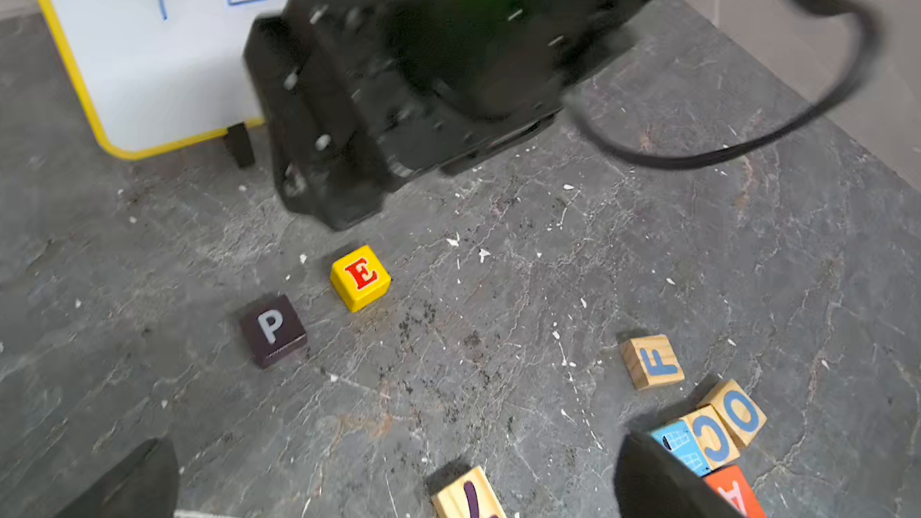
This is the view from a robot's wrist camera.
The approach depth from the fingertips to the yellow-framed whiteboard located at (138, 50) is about 231 millimeters.
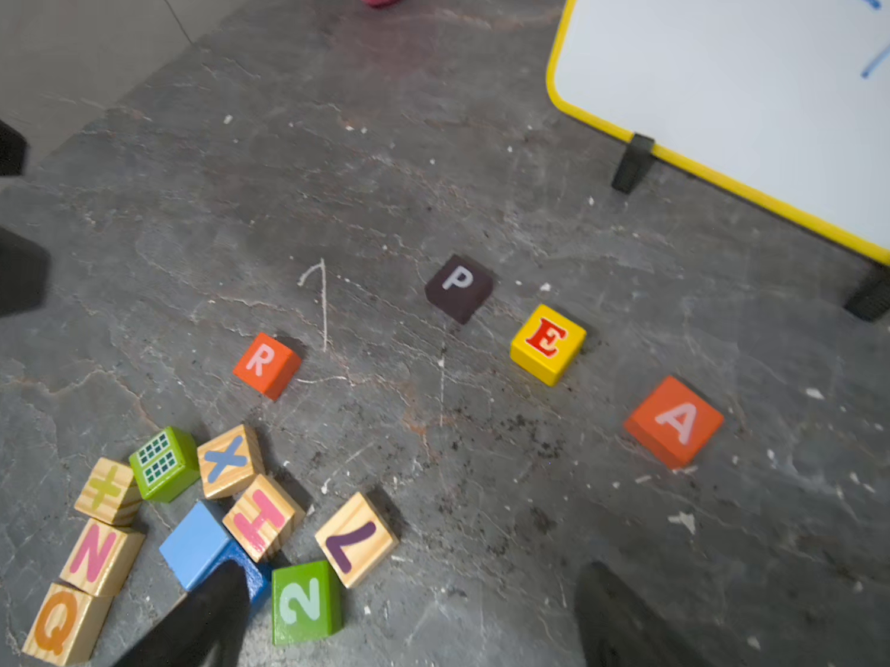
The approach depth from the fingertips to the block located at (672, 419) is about 94 millimeters.
